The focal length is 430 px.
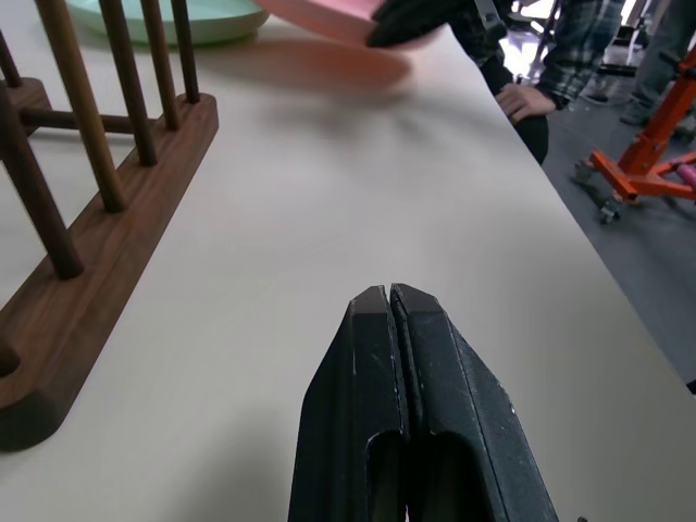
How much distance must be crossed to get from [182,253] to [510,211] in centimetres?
16.5

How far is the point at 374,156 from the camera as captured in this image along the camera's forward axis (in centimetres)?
25.7

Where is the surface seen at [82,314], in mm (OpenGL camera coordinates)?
(-79, -16, -127)

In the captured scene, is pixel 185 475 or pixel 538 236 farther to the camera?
pixel 538 236

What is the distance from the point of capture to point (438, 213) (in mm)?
219

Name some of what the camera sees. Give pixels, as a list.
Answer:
- pink plate [327, 12]

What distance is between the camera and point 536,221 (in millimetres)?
226

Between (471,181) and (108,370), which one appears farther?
(471,181)

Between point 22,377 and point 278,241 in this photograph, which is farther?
point 278,241

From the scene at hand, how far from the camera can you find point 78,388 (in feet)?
0.41

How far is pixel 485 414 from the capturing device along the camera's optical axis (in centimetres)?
6.2

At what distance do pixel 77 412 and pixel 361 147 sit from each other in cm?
20.1

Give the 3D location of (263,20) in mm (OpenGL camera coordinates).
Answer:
(-76, 220, -390)

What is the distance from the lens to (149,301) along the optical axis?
158mm

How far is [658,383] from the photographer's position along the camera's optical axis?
0.501 feet

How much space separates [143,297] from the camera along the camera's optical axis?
159mm

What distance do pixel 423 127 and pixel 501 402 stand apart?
26.0 cm

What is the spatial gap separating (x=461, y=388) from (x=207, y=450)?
0.277 ft
